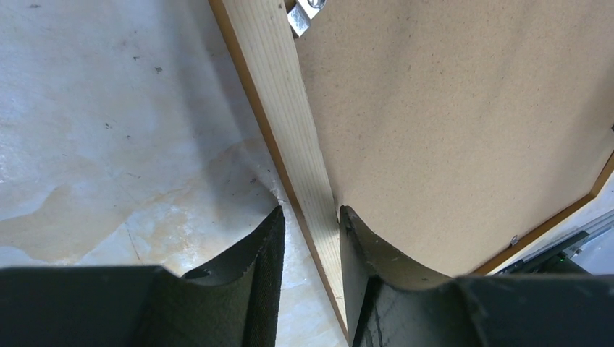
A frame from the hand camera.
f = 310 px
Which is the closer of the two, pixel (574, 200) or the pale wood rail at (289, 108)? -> the pale wood rail at (289, 108)
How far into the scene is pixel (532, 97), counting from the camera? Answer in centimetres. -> 19.9 cm
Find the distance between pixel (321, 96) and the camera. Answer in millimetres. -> 126 mm
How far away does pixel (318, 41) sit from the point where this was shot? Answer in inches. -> 4.4 in
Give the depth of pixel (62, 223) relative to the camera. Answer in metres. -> 0.106 m
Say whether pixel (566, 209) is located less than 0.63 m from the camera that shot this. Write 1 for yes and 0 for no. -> 1
